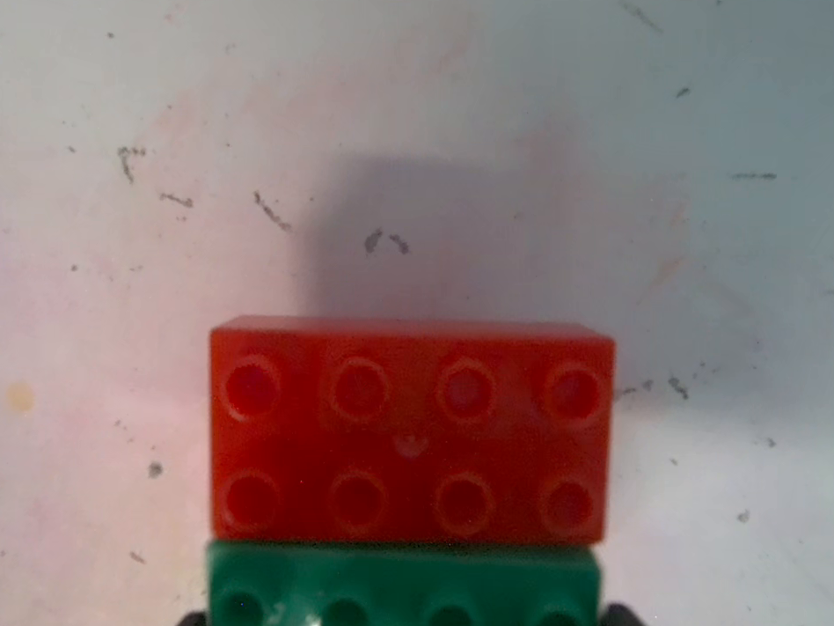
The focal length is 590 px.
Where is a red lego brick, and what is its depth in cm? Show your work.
Position in the image: (385, 431)
Edge pixels: (212, 427), (608, 437)
Apparent size = sqrt((608 - 212)^2 + (437 - 427)^2) = 396 px
True size: about 5.6 cm
Depth = focal length * true size / apparent size = 590 * 5.6 / 396 = 8.3 cm
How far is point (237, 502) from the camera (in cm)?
8.5
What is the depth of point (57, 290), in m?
0.129
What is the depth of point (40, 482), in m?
0.134
